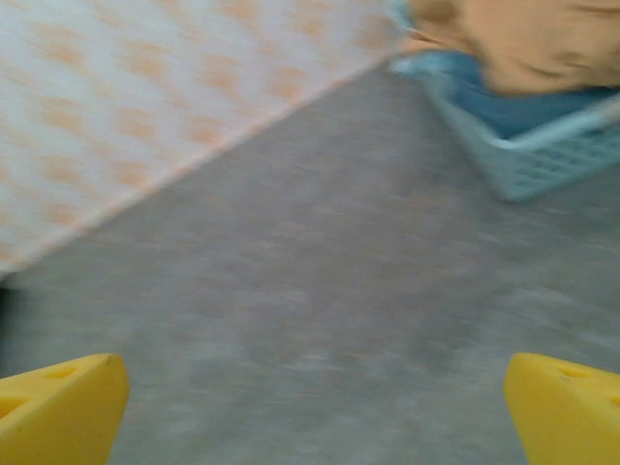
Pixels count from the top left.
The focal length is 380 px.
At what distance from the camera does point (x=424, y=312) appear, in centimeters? 31.6
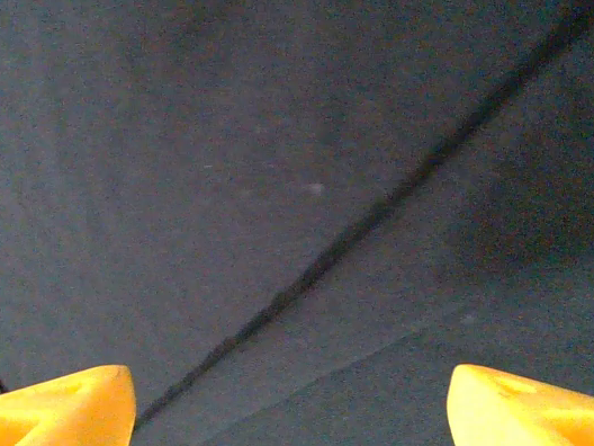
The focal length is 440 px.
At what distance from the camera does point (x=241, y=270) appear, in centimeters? 16.3
